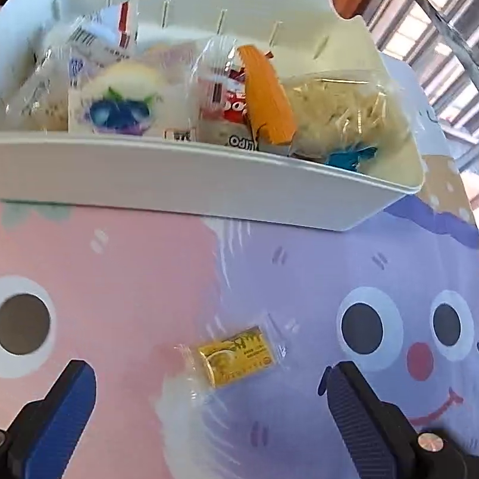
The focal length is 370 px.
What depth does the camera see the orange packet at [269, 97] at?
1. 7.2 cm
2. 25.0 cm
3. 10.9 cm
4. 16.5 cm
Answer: 4. 16.5 cm
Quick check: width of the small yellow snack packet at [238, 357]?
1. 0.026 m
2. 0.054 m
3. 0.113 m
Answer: 1. 0.026 m
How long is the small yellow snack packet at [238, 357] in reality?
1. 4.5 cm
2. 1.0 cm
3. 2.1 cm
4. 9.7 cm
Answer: 1. 4.5 cm
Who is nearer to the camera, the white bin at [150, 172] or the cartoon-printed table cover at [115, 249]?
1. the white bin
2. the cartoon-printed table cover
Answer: 1. the white bin
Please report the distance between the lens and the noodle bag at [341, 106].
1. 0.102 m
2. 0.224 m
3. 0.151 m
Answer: 2. 0.224 m
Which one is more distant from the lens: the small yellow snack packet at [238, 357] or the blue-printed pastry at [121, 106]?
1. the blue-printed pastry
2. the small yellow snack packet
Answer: 2. the small yellow snack packet
